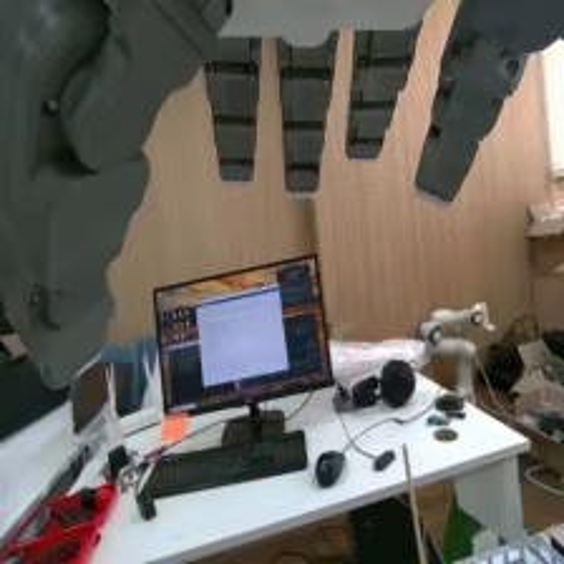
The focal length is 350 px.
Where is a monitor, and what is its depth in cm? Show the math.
Position in the image: (245, 338)
Edges: (160, 351), (325, 331)
Span in pixels = √((325 − 160)² + (351 − 331)²) = 166 px
Physical span ≈ 51.6 cm
Distance = focal length × physical span ÷ span in pixels = 350 × 51.6 ÷ 166 = 108.8 cm
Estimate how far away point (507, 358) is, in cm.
279.0
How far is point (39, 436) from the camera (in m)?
1.065
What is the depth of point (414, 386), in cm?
105.0
